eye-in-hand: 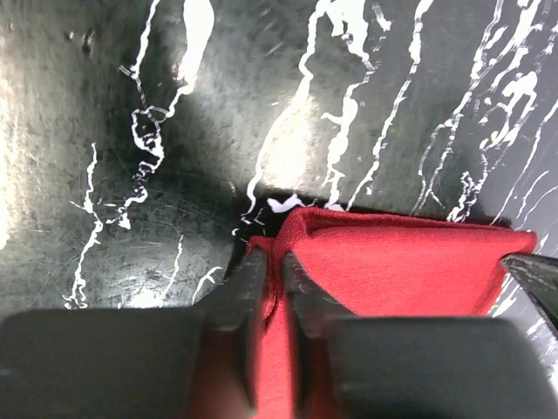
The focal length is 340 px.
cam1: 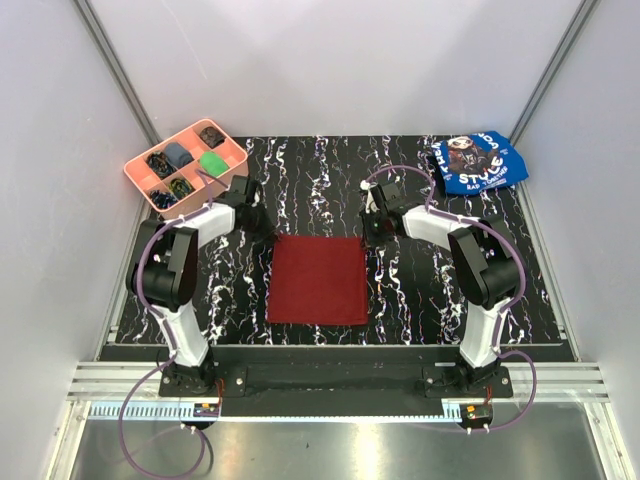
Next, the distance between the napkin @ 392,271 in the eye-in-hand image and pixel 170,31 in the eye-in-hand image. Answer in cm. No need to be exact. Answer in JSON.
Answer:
{"result_cm": 17}
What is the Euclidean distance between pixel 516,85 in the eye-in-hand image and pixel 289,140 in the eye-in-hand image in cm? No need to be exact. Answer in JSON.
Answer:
{"result_cm": 14}
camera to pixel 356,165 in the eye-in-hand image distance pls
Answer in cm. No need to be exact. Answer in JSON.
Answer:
{"result_cm": 16}
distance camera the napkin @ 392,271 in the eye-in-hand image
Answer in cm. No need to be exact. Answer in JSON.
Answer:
{"result_cm": 21}
